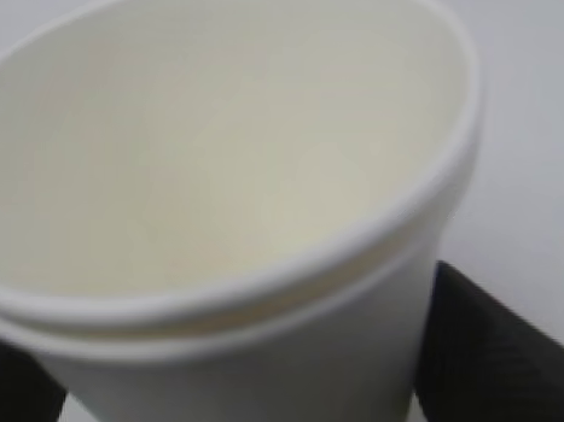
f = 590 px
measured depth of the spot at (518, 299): 6 inches
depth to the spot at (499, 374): 3 inches
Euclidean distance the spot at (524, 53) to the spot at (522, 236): 4 inches
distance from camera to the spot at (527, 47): 10 inches
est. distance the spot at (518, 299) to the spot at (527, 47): 6 inches
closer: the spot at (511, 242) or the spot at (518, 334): the spot at (518, 334)
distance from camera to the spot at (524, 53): 10 inches
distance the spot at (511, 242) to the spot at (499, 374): 4 inches
